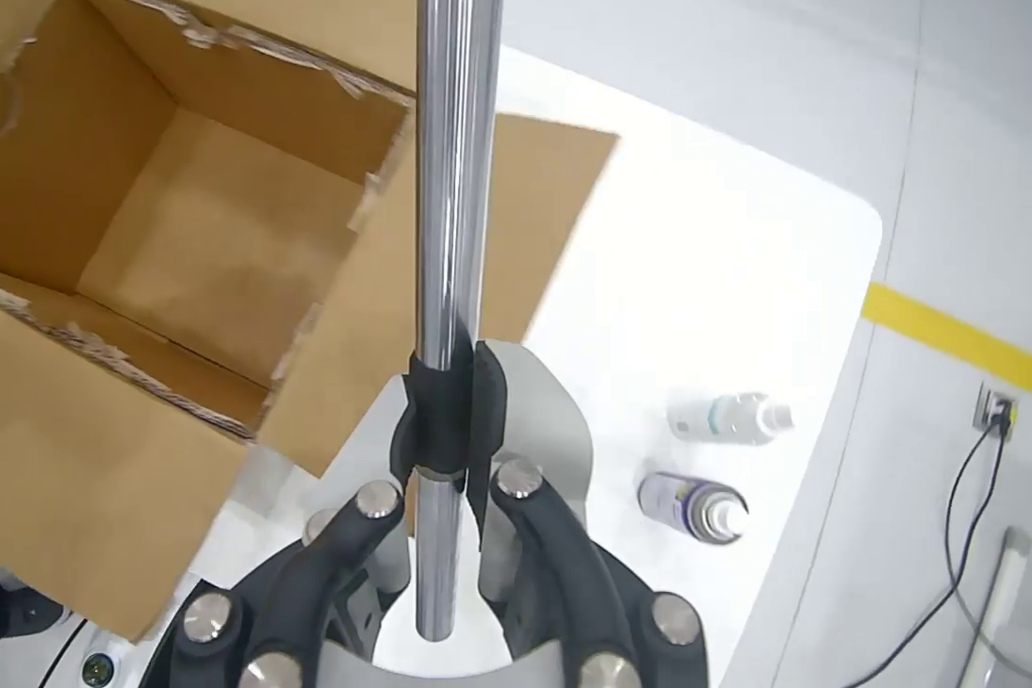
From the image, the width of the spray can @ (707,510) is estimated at 4.0cm.
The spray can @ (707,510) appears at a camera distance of 31.1cm.
